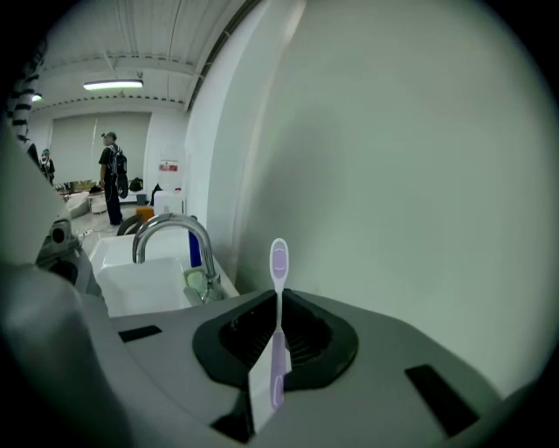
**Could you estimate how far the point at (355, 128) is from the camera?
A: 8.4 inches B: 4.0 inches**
A: 8.4 inches

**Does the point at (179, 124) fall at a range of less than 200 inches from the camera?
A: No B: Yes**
B: Yes

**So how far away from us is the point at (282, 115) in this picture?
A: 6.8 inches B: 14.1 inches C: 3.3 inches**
B: 14.1 inches

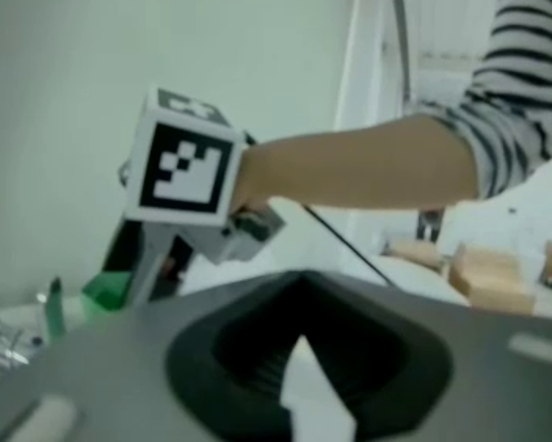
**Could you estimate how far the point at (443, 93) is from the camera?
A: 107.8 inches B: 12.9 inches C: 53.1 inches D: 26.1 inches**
A: 107.8 inches

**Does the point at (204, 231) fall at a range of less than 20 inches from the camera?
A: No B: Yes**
B: Yes

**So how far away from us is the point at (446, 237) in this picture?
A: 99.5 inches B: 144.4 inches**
B: 144.4 inches

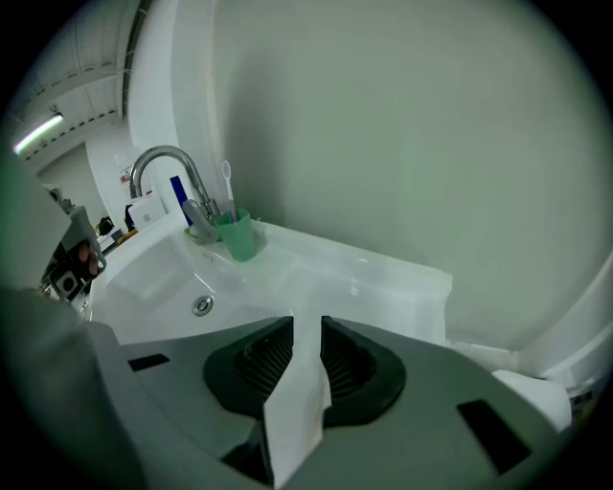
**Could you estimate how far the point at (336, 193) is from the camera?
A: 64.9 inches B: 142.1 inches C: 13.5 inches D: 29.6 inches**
C: 13.5 inches

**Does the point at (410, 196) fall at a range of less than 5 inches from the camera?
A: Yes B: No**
B: No

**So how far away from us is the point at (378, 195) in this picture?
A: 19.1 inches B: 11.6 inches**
B: 11.6 inches

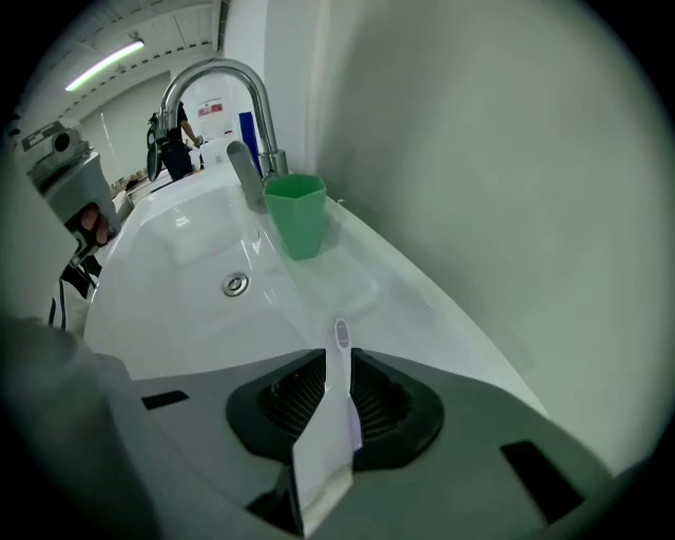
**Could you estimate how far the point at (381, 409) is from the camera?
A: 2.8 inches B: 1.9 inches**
A: 2.8 inches

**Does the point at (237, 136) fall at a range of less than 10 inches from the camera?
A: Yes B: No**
B: No

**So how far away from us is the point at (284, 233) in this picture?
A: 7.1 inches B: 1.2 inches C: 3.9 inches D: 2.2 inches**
A: 7.1 inches

